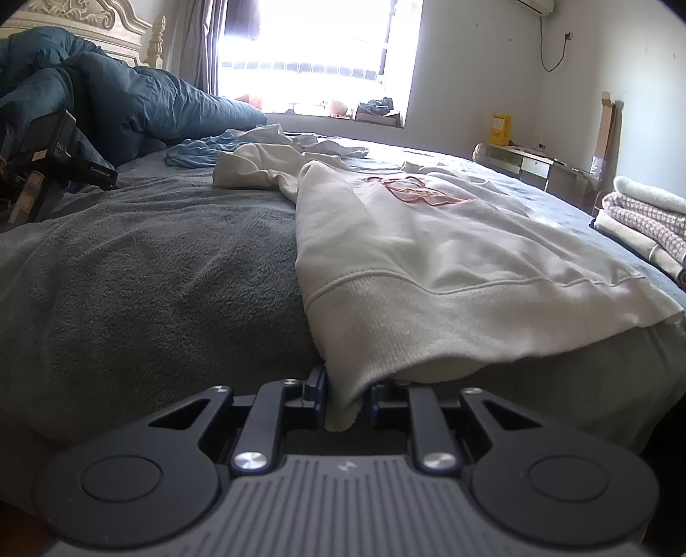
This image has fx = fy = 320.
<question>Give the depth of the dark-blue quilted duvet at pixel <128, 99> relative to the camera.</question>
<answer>492 millimetres.</answer>
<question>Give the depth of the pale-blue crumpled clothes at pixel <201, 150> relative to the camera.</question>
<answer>598 millimetres.</answer>
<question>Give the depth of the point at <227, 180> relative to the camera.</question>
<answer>400 millimetres.</answer>
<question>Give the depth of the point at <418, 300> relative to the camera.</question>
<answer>159 millimetres.</answer>
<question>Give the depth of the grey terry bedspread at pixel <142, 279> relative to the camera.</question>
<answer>179 millimetres.</answer>
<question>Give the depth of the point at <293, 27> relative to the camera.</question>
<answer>2111 millimetres.</answer>
